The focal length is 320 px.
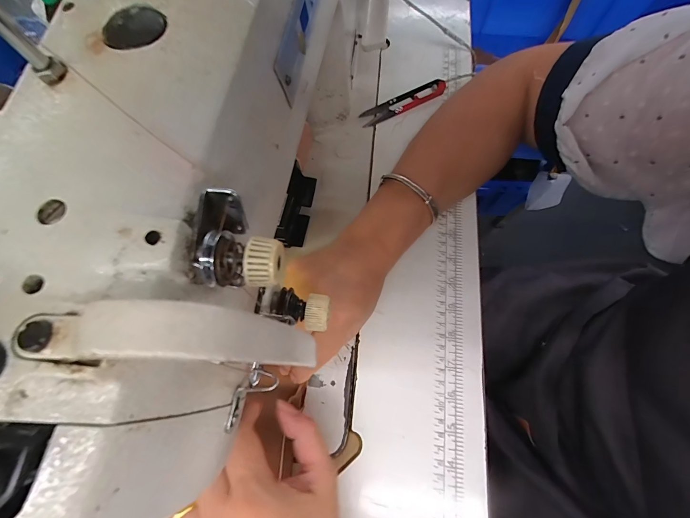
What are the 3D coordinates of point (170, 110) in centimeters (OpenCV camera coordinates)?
(-5.6, -4.7, 10.2)

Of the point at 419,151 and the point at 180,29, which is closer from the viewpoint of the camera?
the point at 180,29

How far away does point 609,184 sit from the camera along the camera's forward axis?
0.272 meters

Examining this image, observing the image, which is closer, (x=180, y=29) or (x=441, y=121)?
(x=180, y=29)

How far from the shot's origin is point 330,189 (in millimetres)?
341

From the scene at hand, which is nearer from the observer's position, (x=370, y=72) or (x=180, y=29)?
(x=180, y=29)

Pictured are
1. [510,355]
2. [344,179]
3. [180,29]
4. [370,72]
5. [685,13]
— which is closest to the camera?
[180,29]

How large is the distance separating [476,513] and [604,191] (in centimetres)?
28.7

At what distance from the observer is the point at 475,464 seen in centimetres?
25.8

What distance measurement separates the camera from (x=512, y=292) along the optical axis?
1.506 ft

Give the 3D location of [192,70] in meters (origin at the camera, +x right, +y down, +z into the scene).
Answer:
(-0.051, -0.064, 0.108)

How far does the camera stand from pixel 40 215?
0.088 meters

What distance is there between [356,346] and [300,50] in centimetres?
22.9

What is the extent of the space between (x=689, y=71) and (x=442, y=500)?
340 millimetres

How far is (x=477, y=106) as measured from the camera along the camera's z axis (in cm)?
29.1

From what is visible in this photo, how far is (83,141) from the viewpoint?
9.6cm

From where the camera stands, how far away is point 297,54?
0.156 metres

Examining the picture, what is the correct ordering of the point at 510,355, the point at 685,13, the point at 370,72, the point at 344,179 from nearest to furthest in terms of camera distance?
the point at 685,13 < the point at 344,179 < the point at 370,72 < the point at 510,355

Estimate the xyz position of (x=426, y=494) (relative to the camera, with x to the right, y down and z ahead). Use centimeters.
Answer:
(6.5, 18.6, 25.3)

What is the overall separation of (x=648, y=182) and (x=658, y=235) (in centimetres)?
8.7

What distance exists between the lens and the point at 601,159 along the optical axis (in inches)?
10.14

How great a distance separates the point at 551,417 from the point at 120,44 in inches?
19.02

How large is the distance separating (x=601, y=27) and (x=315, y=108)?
0.747 meters
